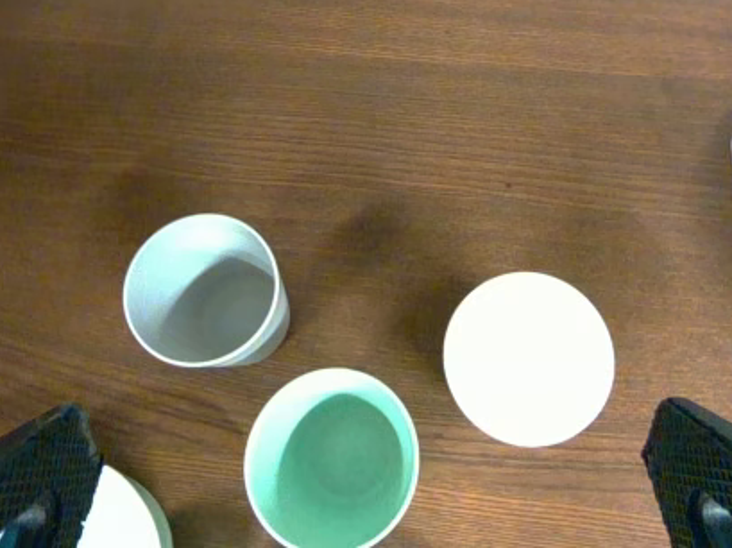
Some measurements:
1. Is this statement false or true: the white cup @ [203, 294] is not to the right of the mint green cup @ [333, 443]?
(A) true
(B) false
(A)
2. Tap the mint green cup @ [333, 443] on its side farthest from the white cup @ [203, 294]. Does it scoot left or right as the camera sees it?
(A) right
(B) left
(B)
